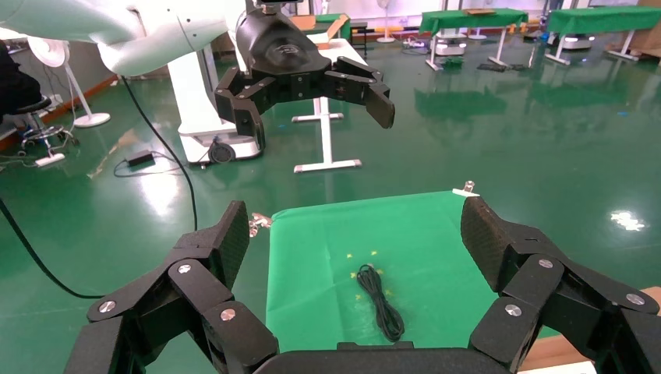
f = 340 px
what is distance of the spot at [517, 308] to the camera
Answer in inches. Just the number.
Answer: 3.2
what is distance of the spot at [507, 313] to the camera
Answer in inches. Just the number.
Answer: 3.1
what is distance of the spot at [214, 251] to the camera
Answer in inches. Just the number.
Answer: 4.4
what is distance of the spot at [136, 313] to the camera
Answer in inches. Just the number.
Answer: 3.5
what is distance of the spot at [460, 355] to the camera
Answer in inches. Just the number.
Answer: 2.6
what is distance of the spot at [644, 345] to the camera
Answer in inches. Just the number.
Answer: 3.0
